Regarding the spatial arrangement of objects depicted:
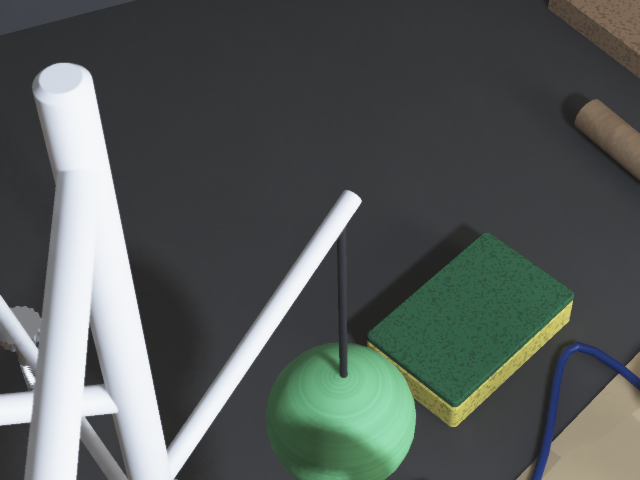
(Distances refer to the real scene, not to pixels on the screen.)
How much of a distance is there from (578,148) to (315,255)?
1.737 feet

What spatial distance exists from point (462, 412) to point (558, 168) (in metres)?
0.219

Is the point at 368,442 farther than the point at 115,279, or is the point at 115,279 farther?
the point at 368,442

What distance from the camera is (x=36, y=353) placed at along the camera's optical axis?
565mm

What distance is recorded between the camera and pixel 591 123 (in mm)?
1019

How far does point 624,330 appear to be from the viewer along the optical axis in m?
0.938

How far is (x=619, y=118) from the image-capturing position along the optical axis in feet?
3.335

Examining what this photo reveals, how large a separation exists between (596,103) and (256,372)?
0.306m

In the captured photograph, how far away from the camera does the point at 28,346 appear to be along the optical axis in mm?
565

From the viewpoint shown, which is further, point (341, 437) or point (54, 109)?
point (341, 437)

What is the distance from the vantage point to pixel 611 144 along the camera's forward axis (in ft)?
3.309

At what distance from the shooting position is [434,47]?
1.100m

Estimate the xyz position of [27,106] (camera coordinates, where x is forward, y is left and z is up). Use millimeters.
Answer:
(1072, 211, 96)

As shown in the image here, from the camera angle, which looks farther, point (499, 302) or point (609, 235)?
point (609, 235)

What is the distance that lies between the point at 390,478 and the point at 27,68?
1.414 ft

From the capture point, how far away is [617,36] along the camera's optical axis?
1072 mm

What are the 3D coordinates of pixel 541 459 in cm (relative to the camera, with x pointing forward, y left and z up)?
(87.3, -13.0, -12.9)
